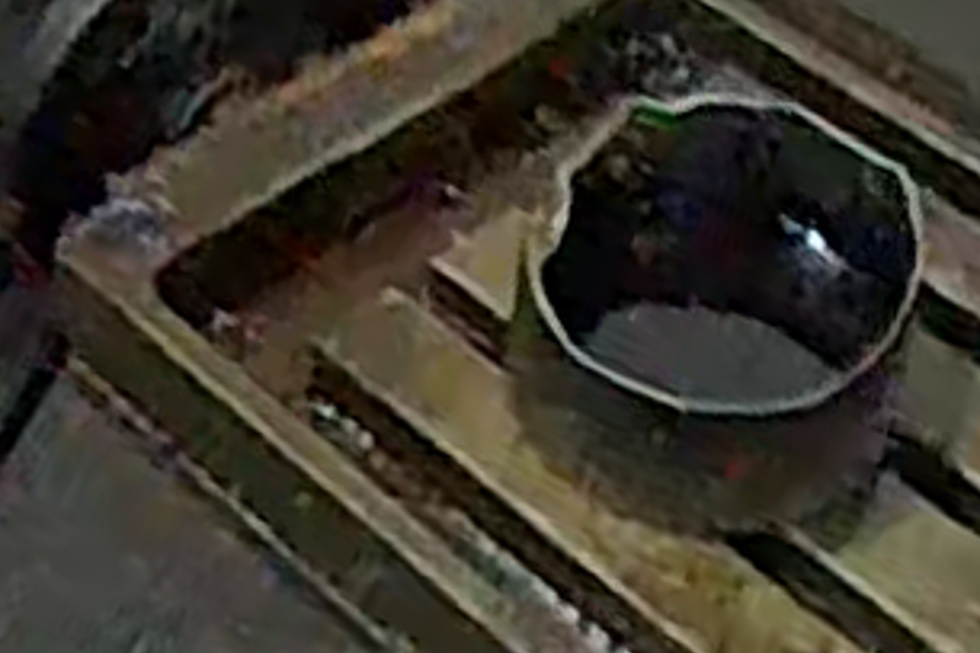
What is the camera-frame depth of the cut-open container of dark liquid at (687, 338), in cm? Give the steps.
Opposite edges: (718, 88), (720, 535)
Real size across the line of sight ≈ 12.0 cm
Size in pixels = √((720 − 718)² + (535 − 88)²) = 447 px
Focal length ≈ 2120 px
Distance from the camera = focal length × real size / size in pixels = 2120 × 12.0 / 447 = 56.9 cm
